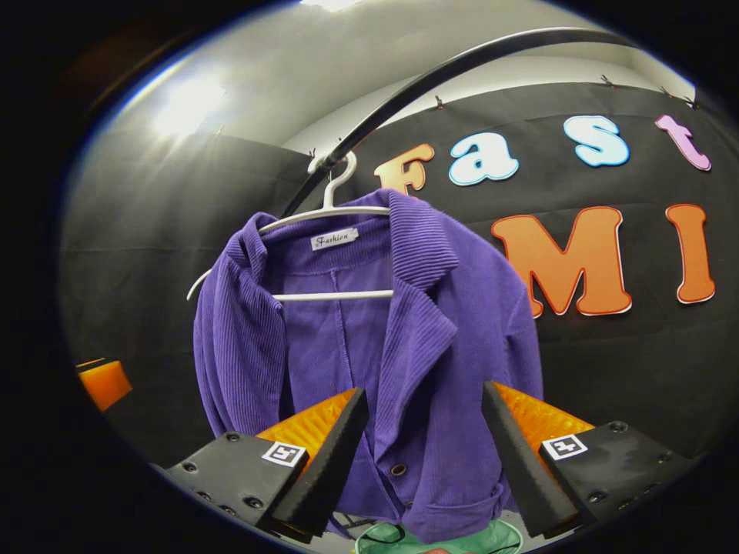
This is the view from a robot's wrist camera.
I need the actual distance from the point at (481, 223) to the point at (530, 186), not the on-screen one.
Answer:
approx 8.0 in
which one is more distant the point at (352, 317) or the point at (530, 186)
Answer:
That's the point at (530, 186).
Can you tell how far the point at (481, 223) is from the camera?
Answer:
26.5 in.
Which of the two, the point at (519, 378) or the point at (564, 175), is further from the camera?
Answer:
The point at (564, 175) is more distant.
